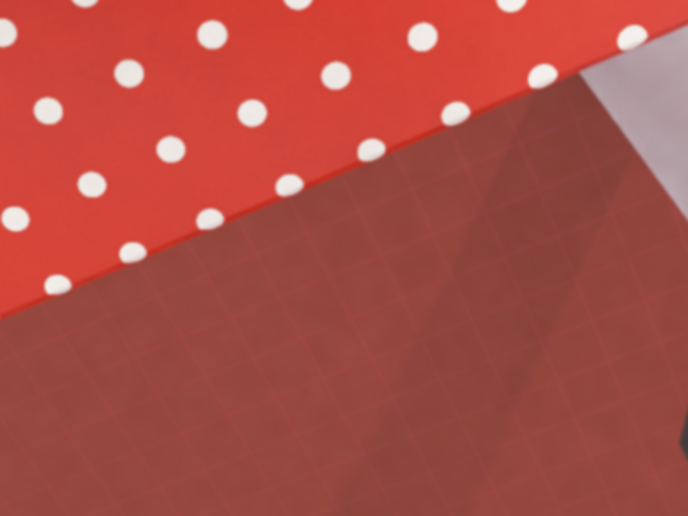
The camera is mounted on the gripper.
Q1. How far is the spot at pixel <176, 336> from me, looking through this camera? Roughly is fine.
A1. Close to 103 cm.

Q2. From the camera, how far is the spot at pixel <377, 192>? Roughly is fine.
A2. Maybe 98 cm.

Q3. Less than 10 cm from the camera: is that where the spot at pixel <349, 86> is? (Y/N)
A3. N.

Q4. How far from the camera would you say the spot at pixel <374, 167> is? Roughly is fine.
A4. 97 cm or so.

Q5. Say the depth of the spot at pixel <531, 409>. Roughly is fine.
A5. Around 110 cm.

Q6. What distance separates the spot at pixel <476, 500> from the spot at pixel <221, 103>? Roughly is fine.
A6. Roughly 99 cm in a straight line.

